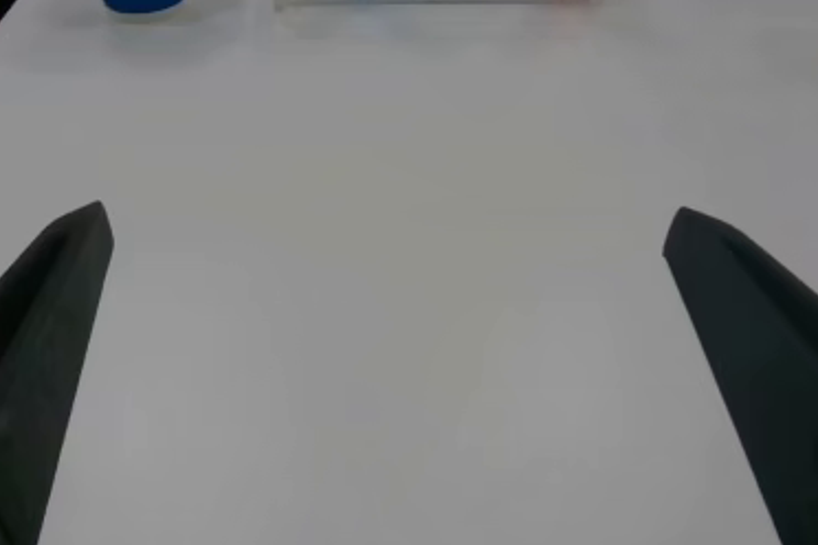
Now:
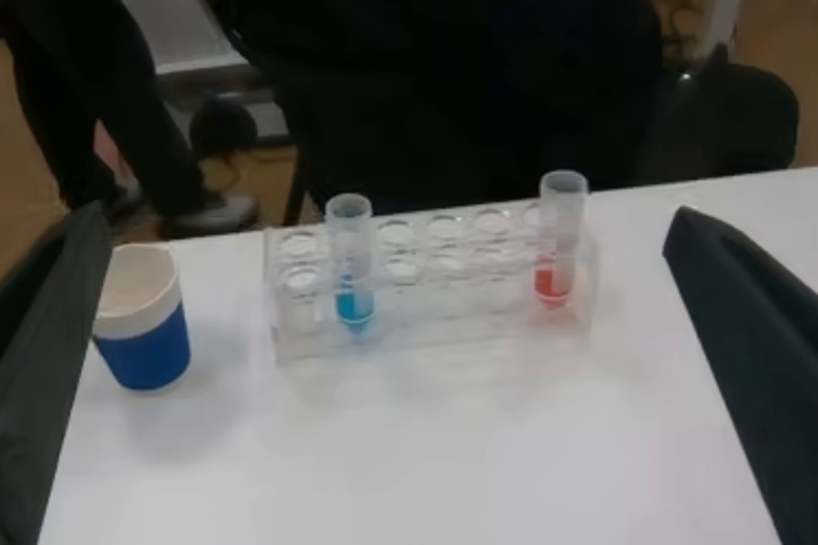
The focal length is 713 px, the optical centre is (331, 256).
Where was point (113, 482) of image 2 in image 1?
[94, 77]
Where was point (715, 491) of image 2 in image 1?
[718, 114]
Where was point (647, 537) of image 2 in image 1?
[644, 138]
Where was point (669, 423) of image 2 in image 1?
[676, 69]
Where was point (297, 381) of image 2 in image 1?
[294, 22]
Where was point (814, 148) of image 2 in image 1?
hidden
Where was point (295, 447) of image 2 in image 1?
[286, 63]
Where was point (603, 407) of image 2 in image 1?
[609, 56]
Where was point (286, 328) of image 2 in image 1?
out of view
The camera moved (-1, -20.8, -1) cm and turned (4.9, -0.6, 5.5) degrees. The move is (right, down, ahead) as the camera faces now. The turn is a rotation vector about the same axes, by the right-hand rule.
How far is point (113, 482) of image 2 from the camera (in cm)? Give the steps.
In image 1: (94, 77)
Lens distortion: small
Corrected for the turn = (94, 77) rotated by (-4.9, 0.6, -5.5) degrees = (93, 164)
Disparity in y = 164 − 482 = -318 px
Pixels from centre = 164 − 256 = -92 px
Depth = (focal length × move down − pixels from centre × move ahead) / disparity = (713 × (-20.8) − (-92) × (-1)) / (-318) = (-14830.4 − 92) / (-318) = -14922.4 / (-318) = 46.9 cm
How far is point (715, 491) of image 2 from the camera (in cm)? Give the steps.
In image 1: (718, 114)
Lens distortion: small
Corrected for the turn = (718, 114) rotated by (-4.9, 0.6, -5.5) degrees = (709, 140)
Disparity in y = 140 − 491 = -351 px
Pixels from centre = 140 − 256 = -116 px
Depth = (focal length × move down − pixels from centre × move ahead) / disparity = (713 × (-20.8) − (-116) × (-1)) / (-351) = (-14830.4 − 116) / (-351) = -14946.4 / (-351) = 42.6 cm
